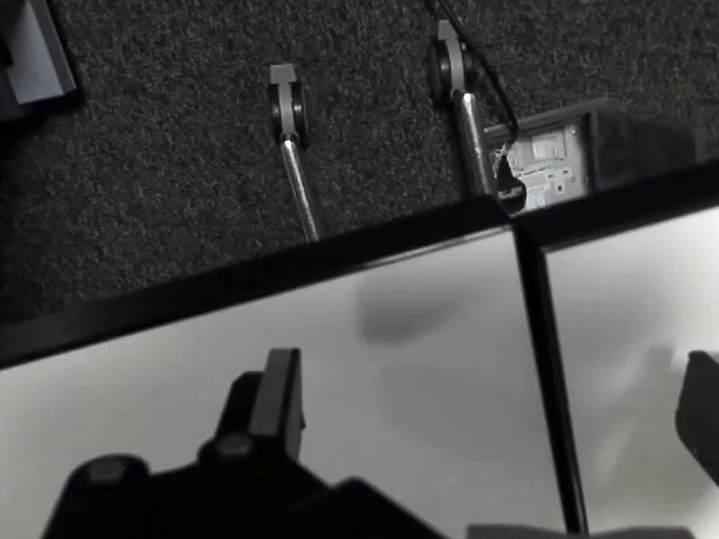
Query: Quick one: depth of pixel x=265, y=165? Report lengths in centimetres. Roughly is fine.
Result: 92 cm.
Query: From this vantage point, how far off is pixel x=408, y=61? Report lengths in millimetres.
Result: 895 mm.
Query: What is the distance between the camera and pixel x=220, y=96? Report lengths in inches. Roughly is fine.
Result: 35 in.
